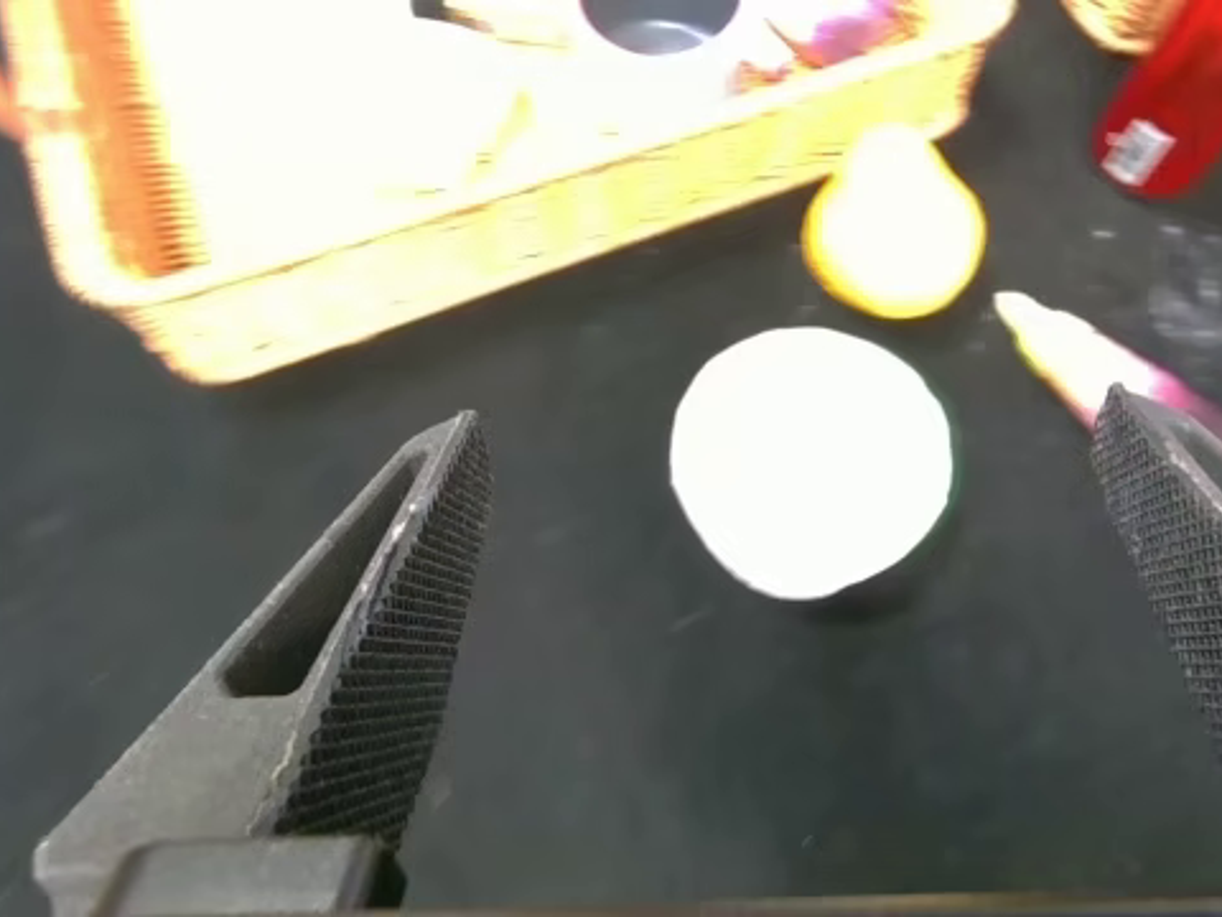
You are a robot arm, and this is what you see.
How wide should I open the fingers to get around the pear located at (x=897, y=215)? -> Around 0.073 m across.
